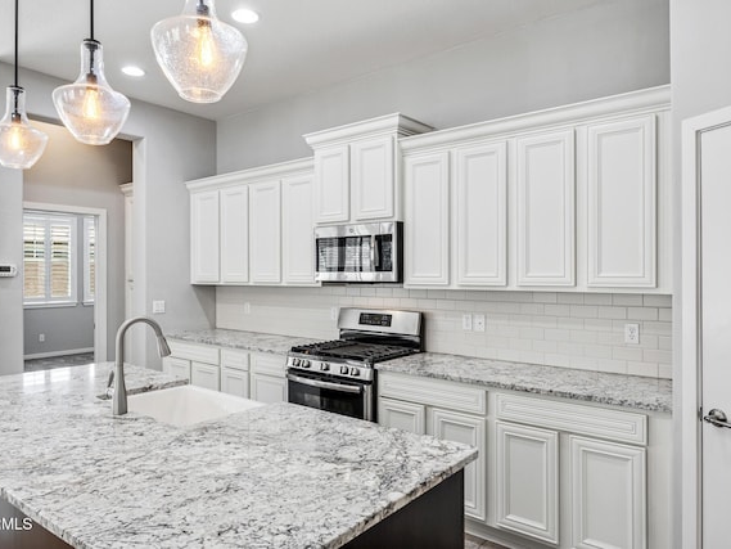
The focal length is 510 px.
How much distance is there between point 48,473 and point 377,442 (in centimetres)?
95

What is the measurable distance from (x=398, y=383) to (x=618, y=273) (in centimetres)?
137

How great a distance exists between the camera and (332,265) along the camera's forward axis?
149 inches

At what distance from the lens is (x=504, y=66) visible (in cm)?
343

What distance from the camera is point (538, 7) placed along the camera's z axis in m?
3.09

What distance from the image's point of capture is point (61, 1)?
297 centimetres

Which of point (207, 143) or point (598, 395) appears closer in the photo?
point (598, 395)

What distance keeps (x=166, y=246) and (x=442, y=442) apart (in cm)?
395

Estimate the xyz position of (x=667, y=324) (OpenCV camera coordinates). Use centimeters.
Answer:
(161, 27, 280)

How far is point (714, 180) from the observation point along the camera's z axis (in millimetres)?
2061

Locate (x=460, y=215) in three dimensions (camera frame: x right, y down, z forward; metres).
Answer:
(0.59, -0.37, 3.23)

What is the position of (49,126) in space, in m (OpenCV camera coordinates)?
(-3.76, -1.76, 6.01)

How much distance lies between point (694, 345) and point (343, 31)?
2.71 metres

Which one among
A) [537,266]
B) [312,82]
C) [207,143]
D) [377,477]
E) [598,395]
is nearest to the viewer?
[377,477]

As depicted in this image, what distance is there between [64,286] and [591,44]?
8.81 meters

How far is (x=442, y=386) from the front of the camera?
2973 millimetres

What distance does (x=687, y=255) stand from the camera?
215 cm

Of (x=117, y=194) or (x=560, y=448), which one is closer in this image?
(x=560, y=448)

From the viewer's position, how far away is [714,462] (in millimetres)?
2075

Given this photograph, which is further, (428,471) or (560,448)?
(560,448)

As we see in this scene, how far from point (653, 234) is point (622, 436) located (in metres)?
0.98

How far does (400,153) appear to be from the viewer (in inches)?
137

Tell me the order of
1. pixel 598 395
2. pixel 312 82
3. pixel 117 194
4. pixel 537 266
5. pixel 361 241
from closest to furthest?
pixel 598 395 → pixel 537 266 → pixel 361 241 → pixel 312 82 → pixel 117 194
